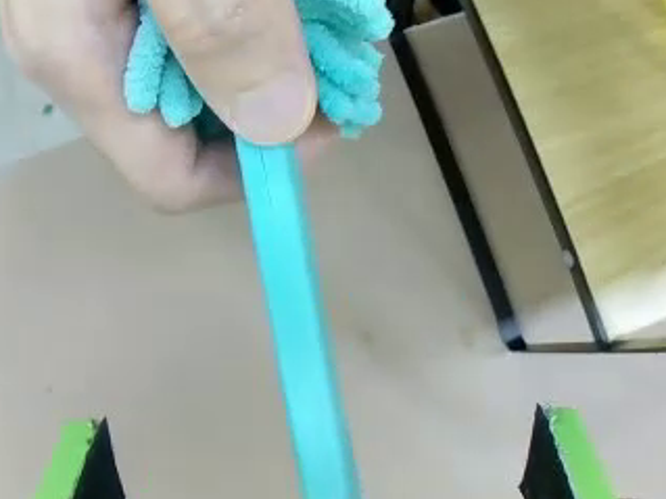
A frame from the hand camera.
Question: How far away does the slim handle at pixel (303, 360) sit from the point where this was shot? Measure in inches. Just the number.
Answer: 5.5

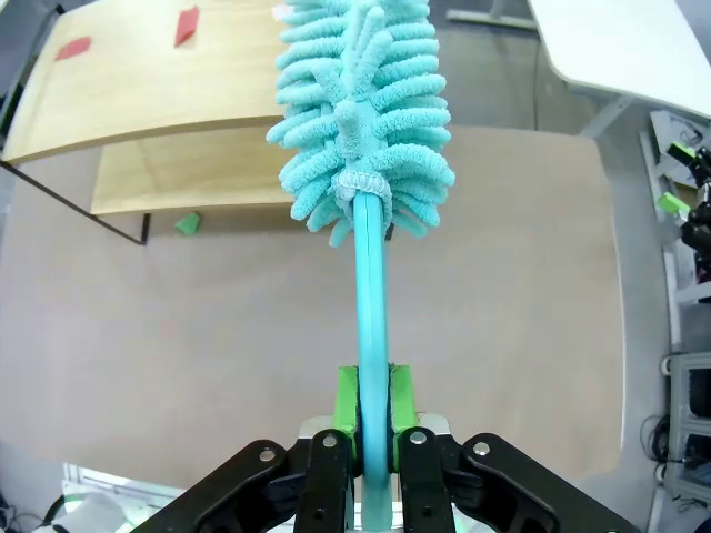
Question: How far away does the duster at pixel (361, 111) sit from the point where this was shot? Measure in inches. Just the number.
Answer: 4.7

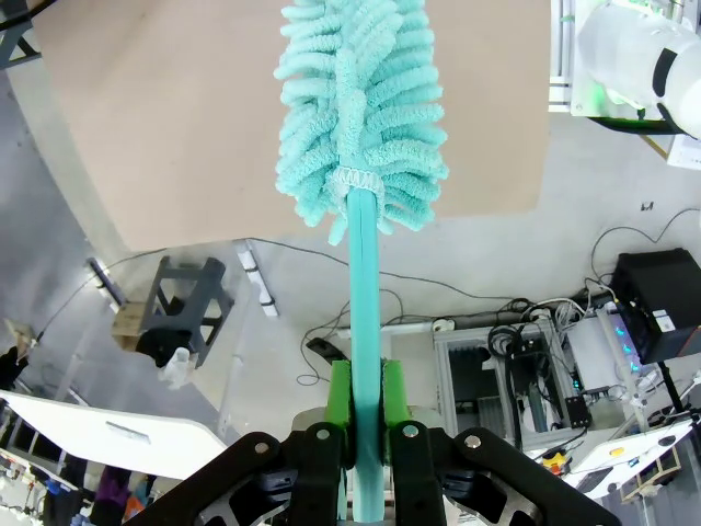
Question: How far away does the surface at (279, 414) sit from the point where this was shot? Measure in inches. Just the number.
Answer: 112.0

